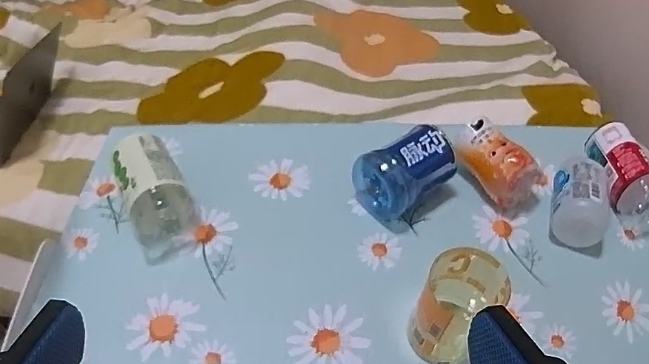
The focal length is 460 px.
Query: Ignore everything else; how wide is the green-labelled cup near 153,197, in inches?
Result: That'd be about 2.2 inches.
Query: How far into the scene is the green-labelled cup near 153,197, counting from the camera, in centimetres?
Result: Its depth is about 38.7 centimetres.
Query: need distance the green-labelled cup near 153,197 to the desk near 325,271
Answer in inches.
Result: 6.4 inches
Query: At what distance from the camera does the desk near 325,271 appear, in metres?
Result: Around 0.390 metres.
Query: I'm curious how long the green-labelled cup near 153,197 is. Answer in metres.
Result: I'd put the green-labelled cup near 153,197 at 0.121 metres.
